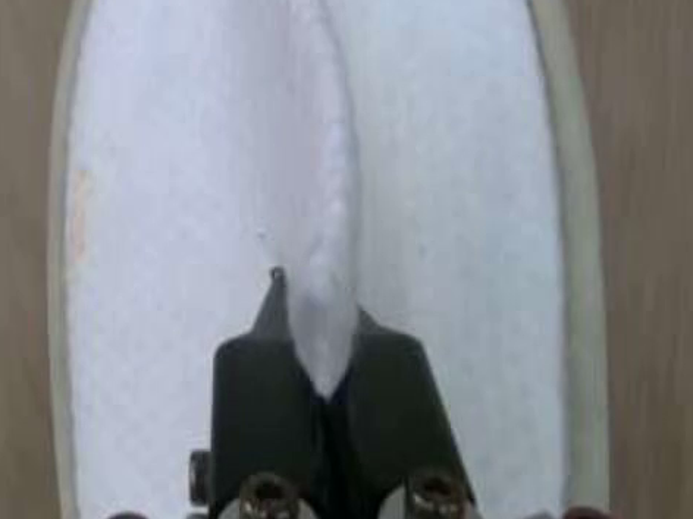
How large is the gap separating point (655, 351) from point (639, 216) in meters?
0.034

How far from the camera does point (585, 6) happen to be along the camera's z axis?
26.4 cm

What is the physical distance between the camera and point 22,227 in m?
0.252

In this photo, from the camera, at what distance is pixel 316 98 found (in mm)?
141

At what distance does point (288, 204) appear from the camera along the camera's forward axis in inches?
5.61

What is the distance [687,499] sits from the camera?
7.82 inches

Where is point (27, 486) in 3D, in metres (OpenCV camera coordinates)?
(-0.105, 0.055, 0.216)

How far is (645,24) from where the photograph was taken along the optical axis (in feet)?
0.850

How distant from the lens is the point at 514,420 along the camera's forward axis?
0.479 ft

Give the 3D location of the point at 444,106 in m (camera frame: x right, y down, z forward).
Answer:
(0.020, -0.024, 0.159)

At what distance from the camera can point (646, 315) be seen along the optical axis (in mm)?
219

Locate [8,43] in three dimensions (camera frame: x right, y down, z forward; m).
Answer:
(-0.144, -0.069, 0.287)

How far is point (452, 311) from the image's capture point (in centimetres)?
15.0
